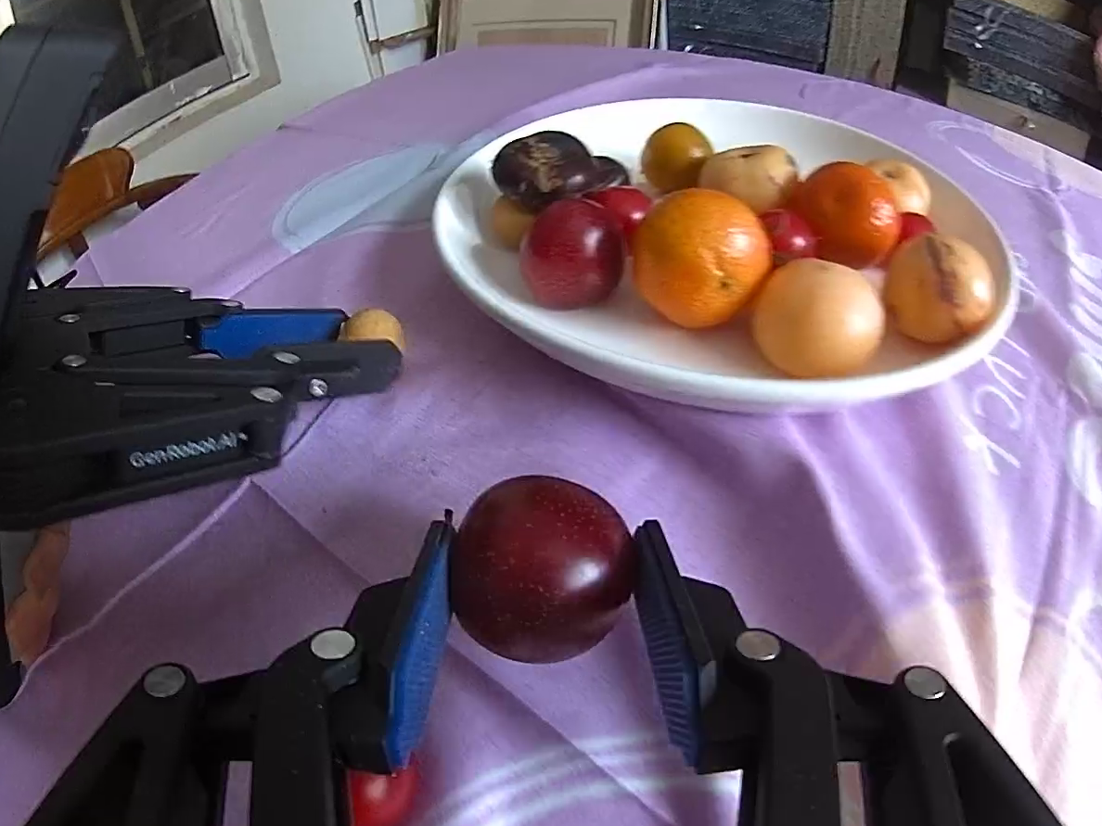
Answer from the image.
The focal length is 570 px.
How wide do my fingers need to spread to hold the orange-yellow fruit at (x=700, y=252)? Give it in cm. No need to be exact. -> around 4 centimeters
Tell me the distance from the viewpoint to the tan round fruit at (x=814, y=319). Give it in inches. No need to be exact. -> around 6 inches
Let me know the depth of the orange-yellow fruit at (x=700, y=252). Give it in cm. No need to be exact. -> around 17 centimeters
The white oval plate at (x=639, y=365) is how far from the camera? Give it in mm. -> around 148 millimeters
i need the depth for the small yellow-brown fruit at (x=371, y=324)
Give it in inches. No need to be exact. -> around 8 inches
